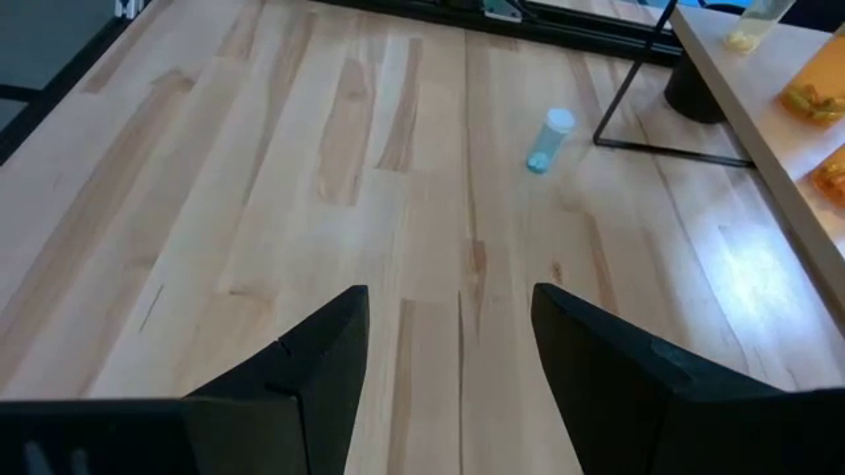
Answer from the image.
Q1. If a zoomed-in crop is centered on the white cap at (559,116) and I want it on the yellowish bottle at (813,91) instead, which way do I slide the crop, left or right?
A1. right

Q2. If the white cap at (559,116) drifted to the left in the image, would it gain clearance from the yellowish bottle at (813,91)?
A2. yes

